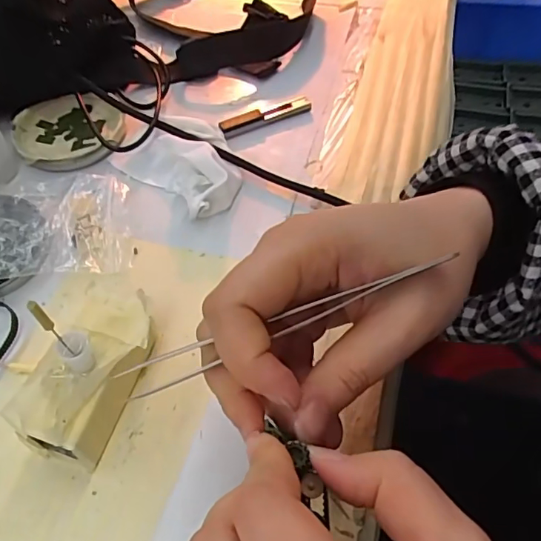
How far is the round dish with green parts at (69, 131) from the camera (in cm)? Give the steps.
Edges: (15, 148), (125, 116)
Real span: about 8.3 cm
Span in pixels = sqrt((125 - 15)^2 + (148 - 116)^2) = 115 px
Focal length: about 500 px
Depth = focal length * real span / span in pixels = 500 * 8.3 / 115 = 36.1 cm
